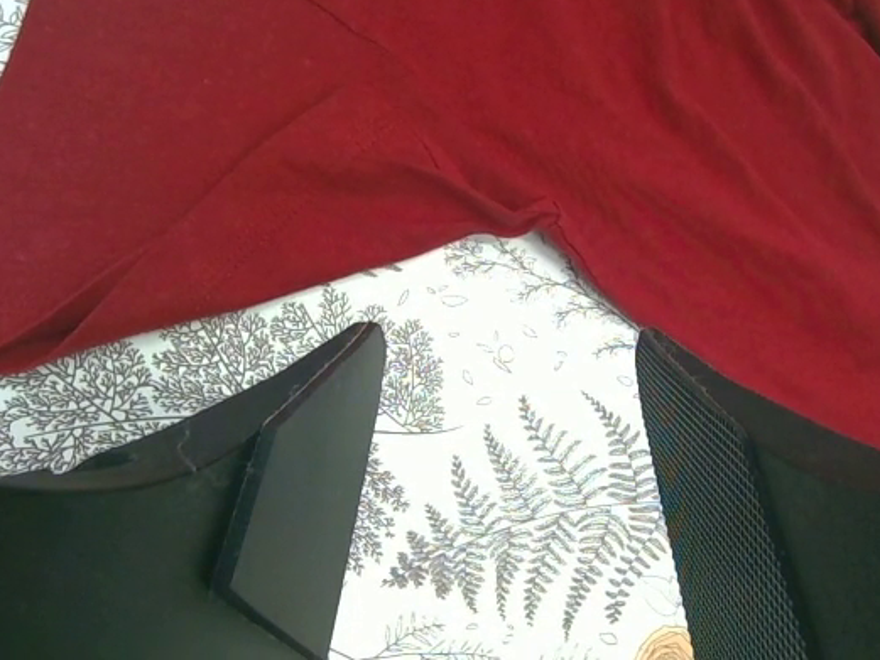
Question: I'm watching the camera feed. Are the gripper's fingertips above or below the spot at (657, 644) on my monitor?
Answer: above

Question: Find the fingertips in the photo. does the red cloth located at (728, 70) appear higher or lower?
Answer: higher

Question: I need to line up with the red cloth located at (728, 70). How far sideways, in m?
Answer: 0.112 to the right

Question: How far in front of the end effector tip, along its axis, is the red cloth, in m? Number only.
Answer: 0.210

